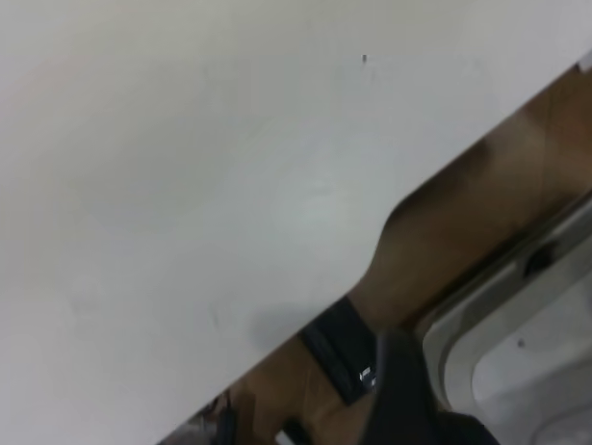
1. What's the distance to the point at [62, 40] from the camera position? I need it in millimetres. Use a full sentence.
The point at [62, 40] has a depth from the camera of 408 millimetres.
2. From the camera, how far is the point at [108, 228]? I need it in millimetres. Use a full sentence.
The point at [108, 228] lies at roughly 394 millimetres from the camera.
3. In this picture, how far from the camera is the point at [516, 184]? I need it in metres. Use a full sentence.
Seen from the camera, the point at [516, 184] lies at a depth of 1.200 metres.
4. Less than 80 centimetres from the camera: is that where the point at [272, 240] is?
Yep
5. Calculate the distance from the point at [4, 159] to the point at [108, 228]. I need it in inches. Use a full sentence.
Measured in 3D, the distance from the point at [4, 159] to the point at [108, 228] is 3.3 inches.
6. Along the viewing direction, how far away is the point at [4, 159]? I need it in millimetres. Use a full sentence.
The z-distance from the camera to the point at [4, 159] is 402 millimetres.
